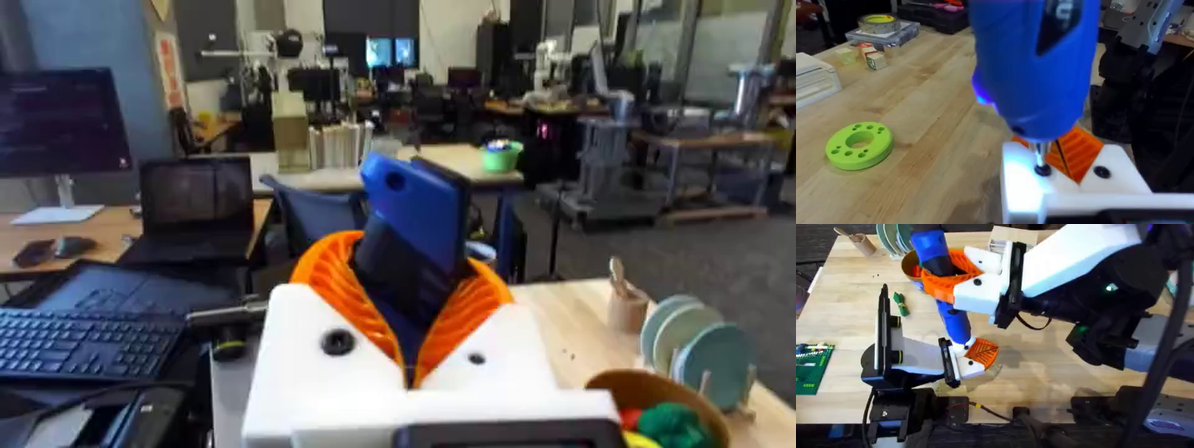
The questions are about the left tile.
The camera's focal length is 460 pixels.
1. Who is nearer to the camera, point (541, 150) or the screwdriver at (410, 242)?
the screwdriver at (410, 242)
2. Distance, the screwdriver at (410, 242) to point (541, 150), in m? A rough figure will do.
4.4 m
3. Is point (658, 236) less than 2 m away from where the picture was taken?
nope
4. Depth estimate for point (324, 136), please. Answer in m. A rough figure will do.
2.6 m
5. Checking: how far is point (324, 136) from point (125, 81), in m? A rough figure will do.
1.0 m
